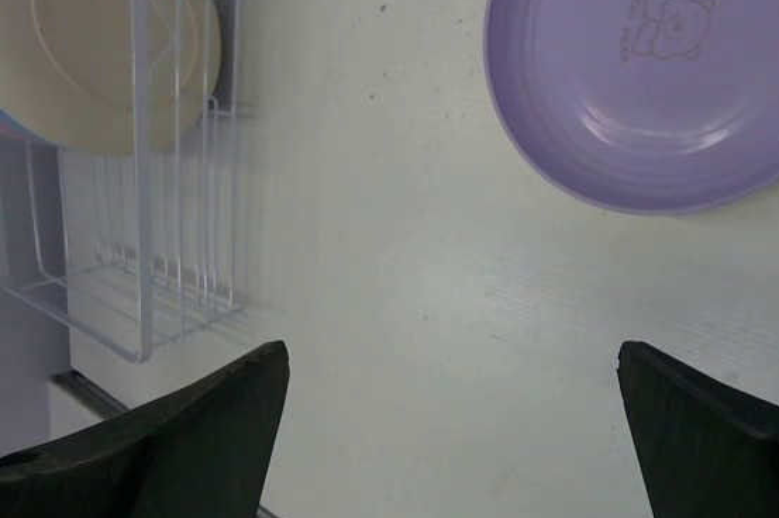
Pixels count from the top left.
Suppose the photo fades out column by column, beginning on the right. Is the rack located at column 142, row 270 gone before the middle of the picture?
No.
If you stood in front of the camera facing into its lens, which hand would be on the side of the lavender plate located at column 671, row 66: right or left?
Left.
